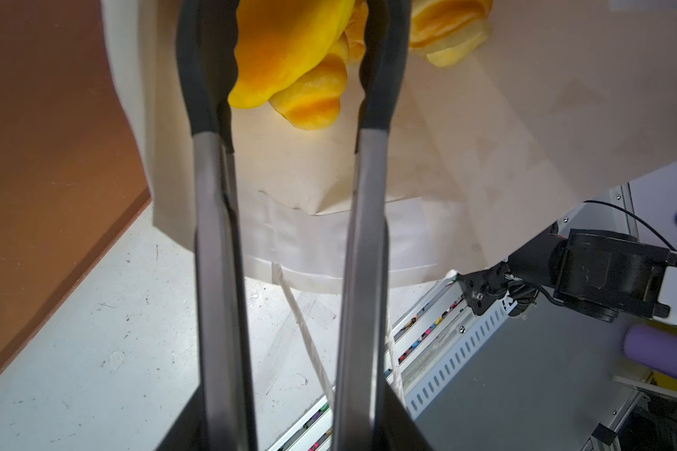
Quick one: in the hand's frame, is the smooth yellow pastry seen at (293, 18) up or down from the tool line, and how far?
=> Up 4.0 in.
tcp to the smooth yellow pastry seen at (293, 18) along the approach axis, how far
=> 4.3 in.
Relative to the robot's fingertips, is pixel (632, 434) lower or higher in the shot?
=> Lower.
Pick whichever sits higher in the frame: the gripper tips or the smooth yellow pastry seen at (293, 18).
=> The smooth yellow pastry seen at (293, 18).
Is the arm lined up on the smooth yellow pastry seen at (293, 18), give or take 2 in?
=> No.
